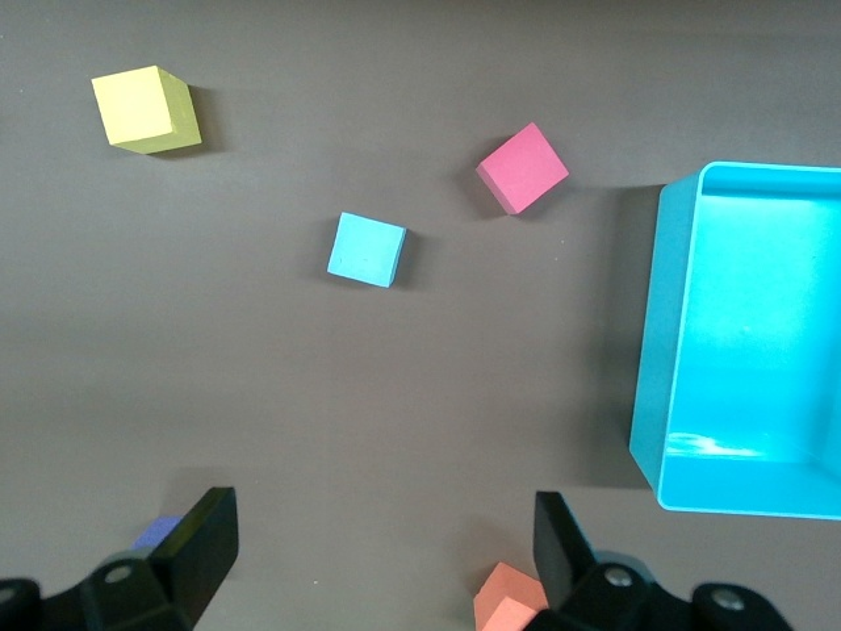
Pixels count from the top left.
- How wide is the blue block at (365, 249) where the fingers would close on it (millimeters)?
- ~64mm
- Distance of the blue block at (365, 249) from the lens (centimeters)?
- ~48.7cm
